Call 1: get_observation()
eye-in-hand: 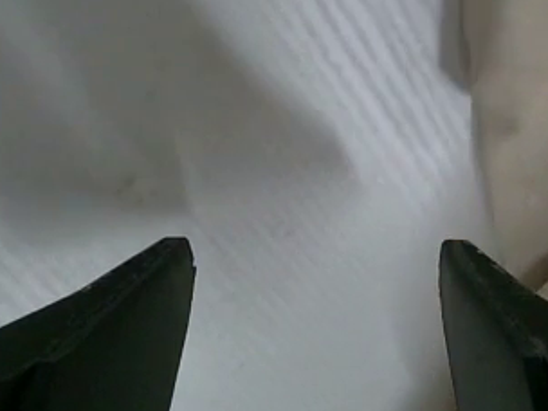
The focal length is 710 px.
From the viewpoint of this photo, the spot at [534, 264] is 19.1 cm away.
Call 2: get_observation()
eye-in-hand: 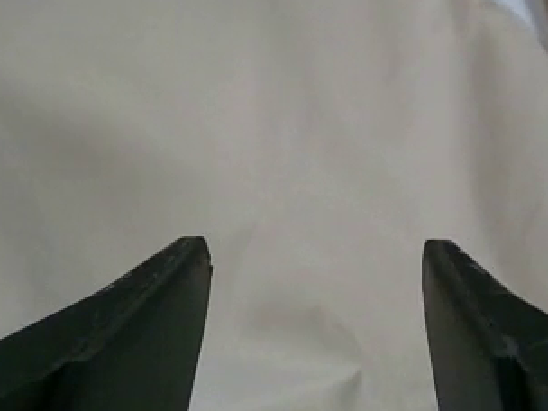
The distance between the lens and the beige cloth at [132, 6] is 24.5 cm.
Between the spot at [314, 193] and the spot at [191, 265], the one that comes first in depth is the spot at [191, 265].
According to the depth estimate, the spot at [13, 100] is 24.6 cm from the camera.
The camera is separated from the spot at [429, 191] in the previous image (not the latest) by 17.5 cm.
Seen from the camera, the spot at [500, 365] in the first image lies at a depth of 9.5 cm.
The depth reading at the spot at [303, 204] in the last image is 27.4 cm.
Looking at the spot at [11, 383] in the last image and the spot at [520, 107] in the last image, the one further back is the spot at [520, 107] in the last image.
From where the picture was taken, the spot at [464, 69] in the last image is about 27.1 cm away.
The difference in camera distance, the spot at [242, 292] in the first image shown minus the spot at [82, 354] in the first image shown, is 8.3 cm.
